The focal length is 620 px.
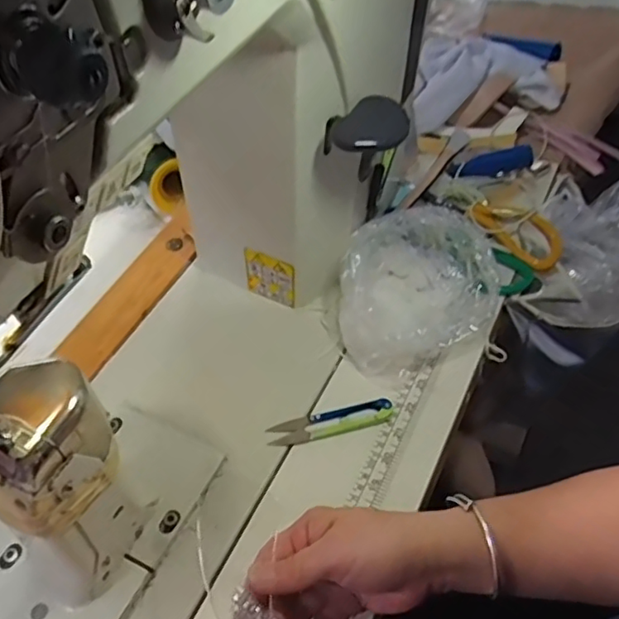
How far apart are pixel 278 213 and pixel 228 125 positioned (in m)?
0.07

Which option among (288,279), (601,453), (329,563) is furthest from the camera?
(601,453)

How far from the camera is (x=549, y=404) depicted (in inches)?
66.77

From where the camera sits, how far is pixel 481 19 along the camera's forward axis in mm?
964

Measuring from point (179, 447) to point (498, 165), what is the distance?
45.1 centimetres

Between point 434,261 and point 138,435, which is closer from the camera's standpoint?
point 138,435

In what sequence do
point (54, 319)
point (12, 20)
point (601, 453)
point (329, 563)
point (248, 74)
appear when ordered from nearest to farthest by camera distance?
point (12, 20)
point (329, 563)
point (248, 74)
point (54, 319)
point (601, 453)

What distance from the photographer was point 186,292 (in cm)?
59.0

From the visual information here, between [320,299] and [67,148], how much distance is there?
1.217ft

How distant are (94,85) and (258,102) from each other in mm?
260

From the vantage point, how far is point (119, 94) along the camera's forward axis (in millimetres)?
239

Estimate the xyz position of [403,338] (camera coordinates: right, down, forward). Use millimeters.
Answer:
(77, 23, 501)

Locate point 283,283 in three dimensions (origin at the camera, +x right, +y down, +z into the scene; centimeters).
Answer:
(-2.3, -2.3, 56.4)

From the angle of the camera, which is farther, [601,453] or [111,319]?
[601,453]

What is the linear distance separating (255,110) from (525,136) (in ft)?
1.45

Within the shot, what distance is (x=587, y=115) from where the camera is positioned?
89.7 cm

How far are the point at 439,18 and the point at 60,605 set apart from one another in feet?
2.88

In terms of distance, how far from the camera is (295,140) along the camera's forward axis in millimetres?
437

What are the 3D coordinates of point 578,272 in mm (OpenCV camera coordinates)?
(272, -37, 619)

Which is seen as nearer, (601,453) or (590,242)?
(590,242)

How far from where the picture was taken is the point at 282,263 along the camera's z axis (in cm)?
54.4

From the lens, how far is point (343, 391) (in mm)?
548

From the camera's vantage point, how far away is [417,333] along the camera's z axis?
0.50m
